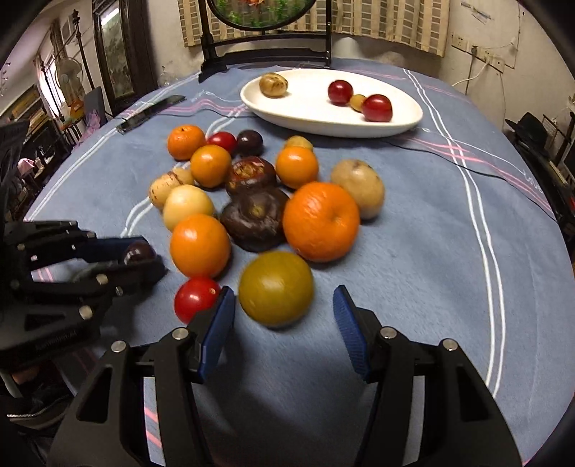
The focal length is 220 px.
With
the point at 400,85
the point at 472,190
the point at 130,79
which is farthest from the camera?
the point at 130,79

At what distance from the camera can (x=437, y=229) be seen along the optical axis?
14.6cm

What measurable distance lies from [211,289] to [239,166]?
0.350 ft

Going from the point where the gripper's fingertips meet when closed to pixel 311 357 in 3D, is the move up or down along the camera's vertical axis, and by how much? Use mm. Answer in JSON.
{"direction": "down", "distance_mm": 28}

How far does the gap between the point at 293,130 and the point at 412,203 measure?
0.156 metres

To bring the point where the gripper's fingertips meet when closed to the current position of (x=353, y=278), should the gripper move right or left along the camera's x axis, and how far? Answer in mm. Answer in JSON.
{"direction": "right", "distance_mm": 41}

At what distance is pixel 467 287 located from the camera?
0.113 m

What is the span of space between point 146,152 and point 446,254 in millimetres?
354

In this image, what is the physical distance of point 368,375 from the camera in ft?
0.200

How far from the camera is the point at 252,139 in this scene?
201 mm

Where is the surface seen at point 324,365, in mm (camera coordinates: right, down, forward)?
(21, 69, 101)

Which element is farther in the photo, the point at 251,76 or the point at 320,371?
the point at 251,76

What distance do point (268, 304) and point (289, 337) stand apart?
0.104 ft

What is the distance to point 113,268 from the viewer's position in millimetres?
101

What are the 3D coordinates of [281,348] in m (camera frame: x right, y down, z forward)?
(-0.002, 0.061, 0.107)

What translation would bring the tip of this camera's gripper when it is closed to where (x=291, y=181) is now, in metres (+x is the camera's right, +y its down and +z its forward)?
(0.005, -0.077, 0.036)

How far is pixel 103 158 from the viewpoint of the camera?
26.8 cm

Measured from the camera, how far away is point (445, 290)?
0.115 m

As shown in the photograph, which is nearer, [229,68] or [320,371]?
[320,371]

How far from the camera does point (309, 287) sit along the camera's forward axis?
101 millimetres

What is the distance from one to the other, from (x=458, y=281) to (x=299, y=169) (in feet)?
0.473

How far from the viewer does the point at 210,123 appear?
266 millimetres

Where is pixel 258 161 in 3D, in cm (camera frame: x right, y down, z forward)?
(-2.1, -5.9, 17.1)

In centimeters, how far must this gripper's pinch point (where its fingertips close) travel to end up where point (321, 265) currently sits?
2.9

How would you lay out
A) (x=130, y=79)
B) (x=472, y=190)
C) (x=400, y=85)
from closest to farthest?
(x=472, y=190) → (x=400, y=85) → (x=130, y=79)

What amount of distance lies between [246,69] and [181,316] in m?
0.620

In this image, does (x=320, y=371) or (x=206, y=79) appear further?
(x=206, y=79)
